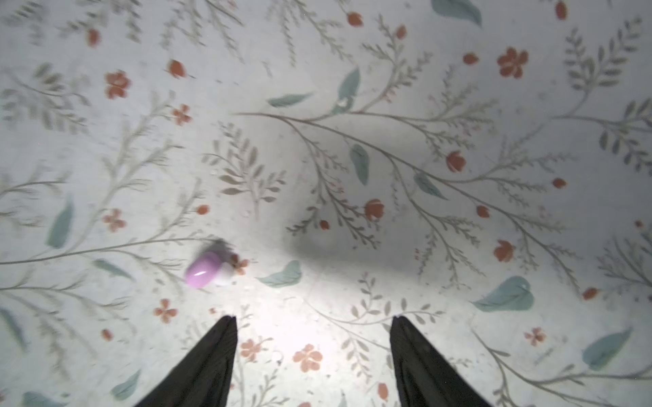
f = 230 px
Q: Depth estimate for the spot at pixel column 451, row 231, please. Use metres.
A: Its depth is about 0.132 m.
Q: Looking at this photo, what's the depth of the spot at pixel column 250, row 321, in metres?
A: Close to 0.140 m.
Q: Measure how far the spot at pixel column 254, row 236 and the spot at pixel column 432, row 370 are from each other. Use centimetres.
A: 10.5 cm or so.
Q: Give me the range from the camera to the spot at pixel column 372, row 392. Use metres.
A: Maybe 0.137 m.
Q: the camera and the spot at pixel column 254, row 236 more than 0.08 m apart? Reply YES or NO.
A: YES
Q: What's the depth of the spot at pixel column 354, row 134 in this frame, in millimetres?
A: I'd estimate 134 mm.
